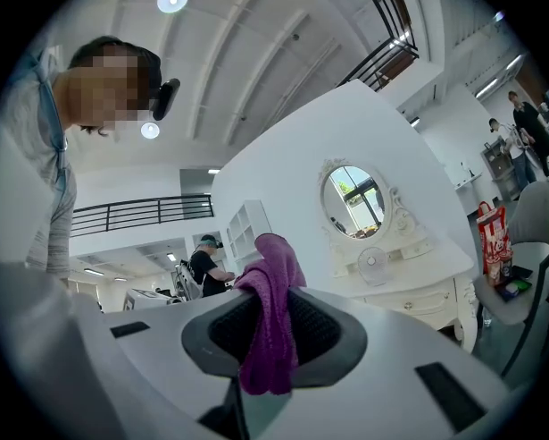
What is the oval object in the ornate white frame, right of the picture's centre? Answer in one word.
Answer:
Mirror
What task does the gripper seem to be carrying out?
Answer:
Picking up a purple cloth
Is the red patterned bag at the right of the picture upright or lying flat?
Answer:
The red patterned bag is upright.
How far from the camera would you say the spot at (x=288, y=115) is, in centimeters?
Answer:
129.0
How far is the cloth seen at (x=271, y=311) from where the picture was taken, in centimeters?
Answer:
9.9
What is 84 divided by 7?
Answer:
84 divided by 7 is 12.
